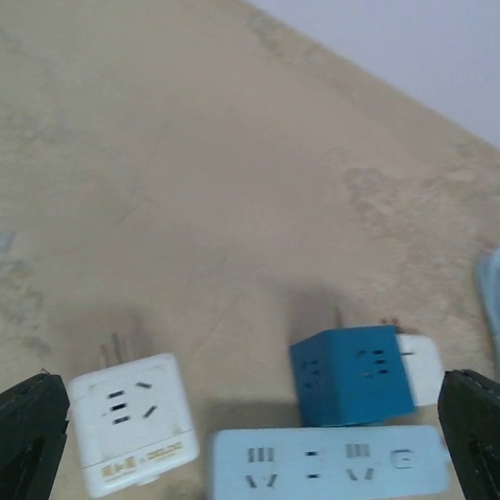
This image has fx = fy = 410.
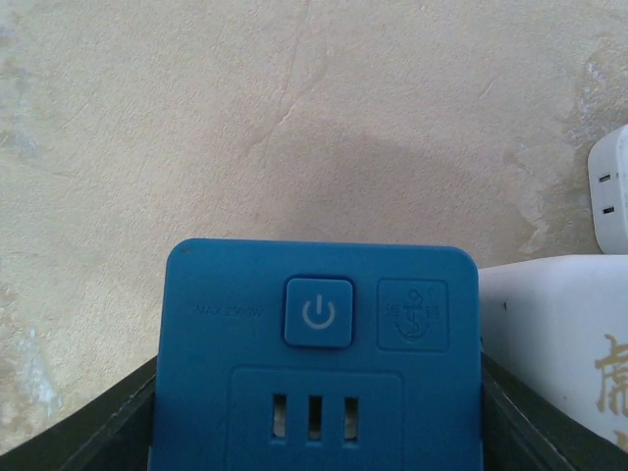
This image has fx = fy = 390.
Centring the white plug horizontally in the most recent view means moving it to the left.
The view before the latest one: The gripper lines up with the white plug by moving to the left.
